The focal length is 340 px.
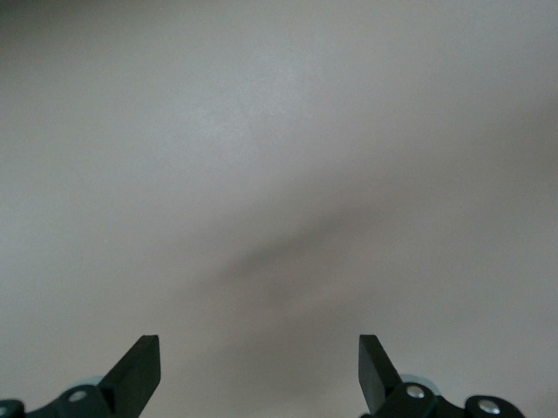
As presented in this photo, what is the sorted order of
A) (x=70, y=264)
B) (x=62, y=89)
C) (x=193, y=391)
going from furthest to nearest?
(x=193, y=391)
(x=70, y=264)
(x=62, y=89)

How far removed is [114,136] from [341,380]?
1.749 ft

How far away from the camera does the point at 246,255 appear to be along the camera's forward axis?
526 mm

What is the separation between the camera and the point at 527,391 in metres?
0.599

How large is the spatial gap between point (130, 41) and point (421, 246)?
0.525m

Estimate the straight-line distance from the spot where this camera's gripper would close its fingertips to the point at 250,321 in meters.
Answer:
0.402

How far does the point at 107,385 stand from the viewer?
0.377 feet

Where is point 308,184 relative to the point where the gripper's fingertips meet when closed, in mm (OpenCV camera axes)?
(50, -105, 346)

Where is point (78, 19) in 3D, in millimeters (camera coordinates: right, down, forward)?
(-274, -261, 452)

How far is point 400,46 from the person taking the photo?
1.575 ft

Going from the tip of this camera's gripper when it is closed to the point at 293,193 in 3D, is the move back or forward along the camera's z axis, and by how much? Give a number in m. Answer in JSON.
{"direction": "forward", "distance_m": 0.348}

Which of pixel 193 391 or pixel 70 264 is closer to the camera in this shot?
pixel 70 264

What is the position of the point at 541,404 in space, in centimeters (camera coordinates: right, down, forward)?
(46.7, 34.5, 60.4)

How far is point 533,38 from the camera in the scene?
487 mm

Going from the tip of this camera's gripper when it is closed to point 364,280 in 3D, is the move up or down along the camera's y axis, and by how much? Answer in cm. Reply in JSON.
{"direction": "down", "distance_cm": 4.8}

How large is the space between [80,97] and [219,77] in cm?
19.7

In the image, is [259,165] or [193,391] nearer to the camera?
[259,165]

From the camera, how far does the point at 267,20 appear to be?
0.464m

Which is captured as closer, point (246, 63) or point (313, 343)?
point (246, 63)

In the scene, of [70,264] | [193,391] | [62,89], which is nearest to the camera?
[62,89]

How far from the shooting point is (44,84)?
46.4 centimetres

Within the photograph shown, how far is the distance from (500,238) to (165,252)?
0.535 meters

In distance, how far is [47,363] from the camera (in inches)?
21.36

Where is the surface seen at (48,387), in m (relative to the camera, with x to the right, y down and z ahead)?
(-0.383, 0.288, 0.551)

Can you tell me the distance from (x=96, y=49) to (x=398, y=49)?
423 mm

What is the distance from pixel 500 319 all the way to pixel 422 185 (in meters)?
0.276

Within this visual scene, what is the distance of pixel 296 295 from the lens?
54.3 centimetres
